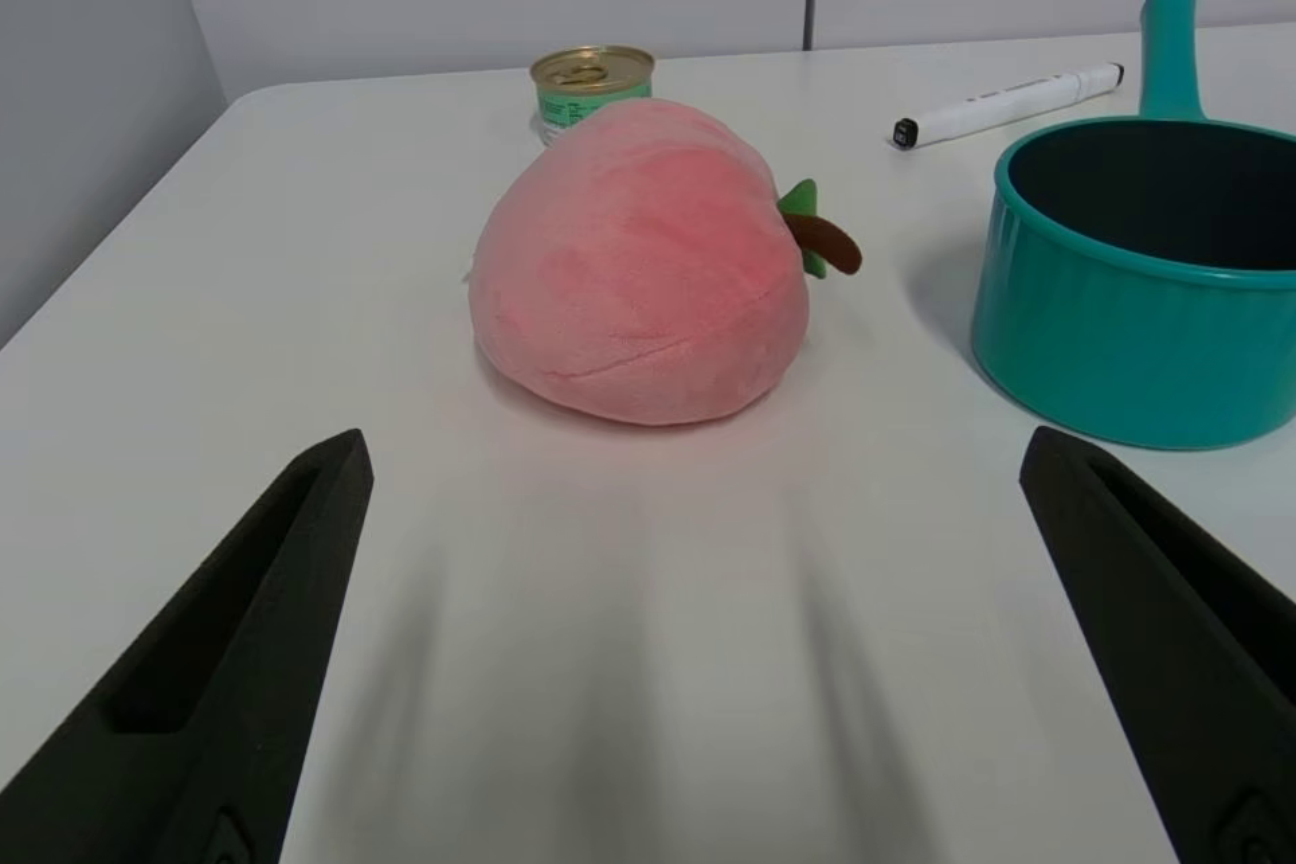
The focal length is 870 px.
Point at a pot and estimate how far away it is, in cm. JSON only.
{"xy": [1194, 284], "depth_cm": 22.2}
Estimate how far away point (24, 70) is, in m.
0.379
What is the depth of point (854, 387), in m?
0.294
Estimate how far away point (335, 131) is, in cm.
50.5
